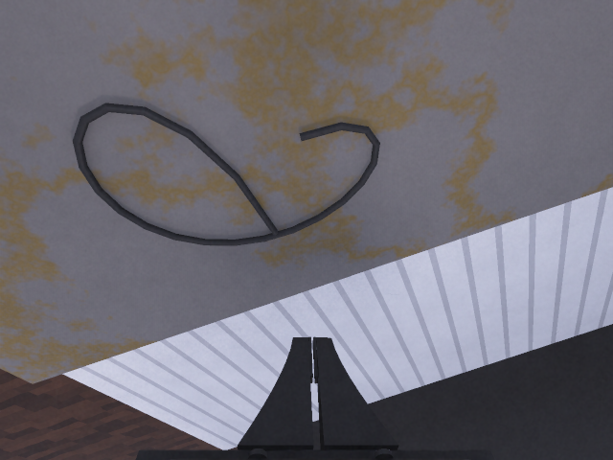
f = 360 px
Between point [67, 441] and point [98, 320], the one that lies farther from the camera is point [67, 441].
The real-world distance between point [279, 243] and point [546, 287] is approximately 26 cm.
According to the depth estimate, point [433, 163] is 22 cm from the camera.
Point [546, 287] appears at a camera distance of 34 cm.
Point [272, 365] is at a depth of 36 cm.
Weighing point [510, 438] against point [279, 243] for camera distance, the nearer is point [279, 243].
